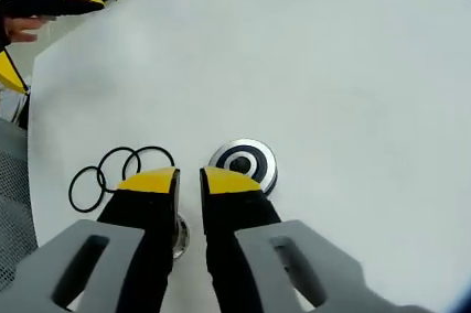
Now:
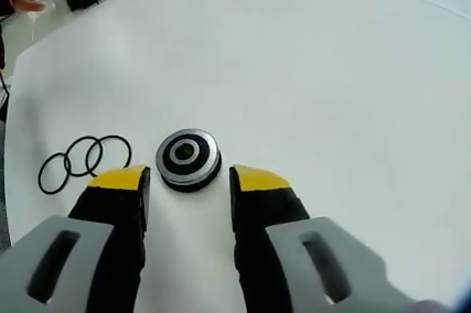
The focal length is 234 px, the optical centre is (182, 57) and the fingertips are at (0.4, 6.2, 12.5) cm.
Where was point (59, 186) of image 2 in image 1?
[93, 204]
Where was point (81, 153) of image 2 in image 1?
[116, 166]
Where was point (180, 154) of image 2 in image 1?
[235, 168]
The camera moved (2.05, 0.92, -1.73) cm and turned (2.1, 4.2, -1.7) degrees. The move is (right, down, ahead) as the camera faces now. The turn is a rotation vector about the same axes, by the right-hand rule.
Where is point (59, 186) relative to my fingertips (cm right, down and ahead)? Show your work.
Match in image 1: (93, 204)
Lens distortion: large, but it has little effect on this depth
Without the rotation = (93, 204) rotated by (-2.1, -4.2, 1.7) degrees = (65, 218)
Parallax in y = 218 - 186 = 32 px
Pixels from centre = 218 - 57 = 161 px
Depth = (focal length × move down - pixels from centre × move ahead) / parallax = (234 × 0.92 - 161 × (-1.73)) / 32 = (215.28 - (-278.53)) / 32 = 493.81 / 32 = 15.4 cm
Right of the camera ≈ -10.4 cm
Down from the camera ≈ 10.9 cm
Offset = (right, down, depth) - fingertips = (-10.4, 10.9, 15.4) - (0.4, 6.2, 12.5) = (-10.8, 4.7, 2.9) cm
If I closed now, would that point be between the fingertips? no
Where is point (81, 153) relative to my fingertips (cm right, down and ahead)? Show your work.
Match in image 1: (116, 166)
Lens distortion: large, but it has little effect on this depth
Without the rotation = (116, 166) rotated by (-2.1, -4.2, 1.7) degrees = (92, 177)
Parallax in y = 177 - 153 = 24 px
Pixels from centre = 177 - 57 = 120 px
Depth = (focal length × move down - pixels from centre × move ahead) / parallax = (234 × 0.92 - 120 × (-1.73)) / 24 = (215.28 - (-207.6)) / 24 = 422.88 / 24 = 17.6 cm
Right of the camera ≈ -8.8 cm
Down from the camera ≈ 8.3 cm
Offset = (right, down, depth) - fingertips = (-8.8, 8.3, 17.6) - (0.4, 6.2, 12.5) = (-9.2, 2.1, 5.1) cm
If I closed now, would that point be between the fingertips? no
